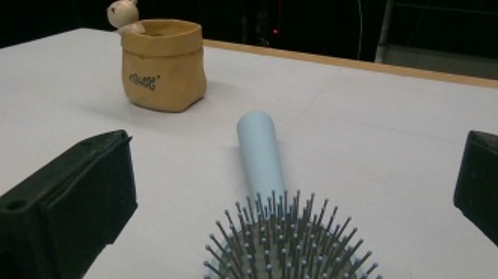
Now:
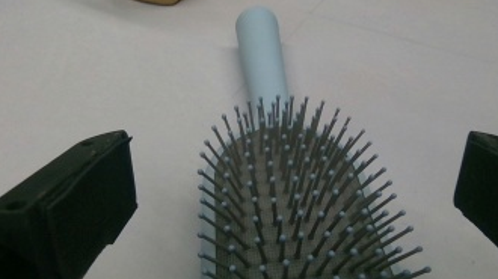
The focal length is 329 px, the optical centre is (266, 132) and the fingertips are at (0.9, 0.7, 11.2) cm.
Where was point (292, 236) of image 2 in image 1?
out of view
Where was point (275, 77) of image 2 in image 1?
[272, 173]
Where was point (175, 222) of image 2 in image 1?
out of view
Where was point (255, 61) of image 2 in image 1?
[254, 159]
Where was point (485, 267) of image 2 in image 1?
out of view
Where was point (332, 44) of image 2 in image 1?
[323, 139]
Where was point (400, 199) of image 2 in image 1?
out of view
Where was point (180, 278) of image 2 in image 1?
out of view
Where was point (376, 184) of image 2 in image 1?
[365, 267]
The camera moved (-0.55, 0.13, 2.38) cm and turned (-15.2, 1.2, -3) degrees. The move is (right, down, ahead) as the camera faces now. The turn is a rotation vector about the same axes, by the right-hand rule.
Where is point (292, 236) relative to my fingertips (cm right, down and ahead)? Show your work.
In image 1: out of view, so can't triangulate
Estimated depth ≈ 9.4 cm
Right of the camera = (x - centre x) * depth / focal length = (292 - 266) * 9.4 / 329 = 0.7 cm
Down from the camera = (y - centre y) * depth / focal length = (236 - 132) * 9.4 / 329 = 3.0 cm
Offset = (right, down, depth) - fingertips = (0.7, 3.0, 9.4) - (0.9, 0.7, 11.2) = (-0.2, 2.3, -1.8) cm
Would closing now pinch that exact spot? maybe
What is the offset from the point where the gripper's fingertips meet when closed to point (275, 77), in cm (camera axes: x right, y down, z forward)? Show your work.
In image 1: (272, 173)
Lens distortion: small
Without the rotation = (272, 173) rotated by (15.2, -1.2, 3) degrees = (265, 85)
Shift in x = 265 - 275 = -10 px
Pixels from centre = 265 - 266 = -1 px
Depth = (focal length * move right - pixels from centre * move ahead) / shift = (329 * (-0.55) - (-1) * 2.38) / (-10) = (-180.95 - (-2.38)) / (-10) = -178.57 / (-10) = 17.9 cm
Right of the camera = (x - centre x) * depth / focal length = (275 - 266) * 17.9 / 329 = 0.5 cm
Down from the camera = (y - centre y) * depth / focal length = (77 - 132) * 17.9 / 329 = -3.0 cm
Offset = (right, down, depth) - fingertips = (0.5, -3.0, 17.9) - (0.9, 0.7, 11.2) = (-0.4, -3.7, 6.7) cm
Would closing now pinch that exact spot? no
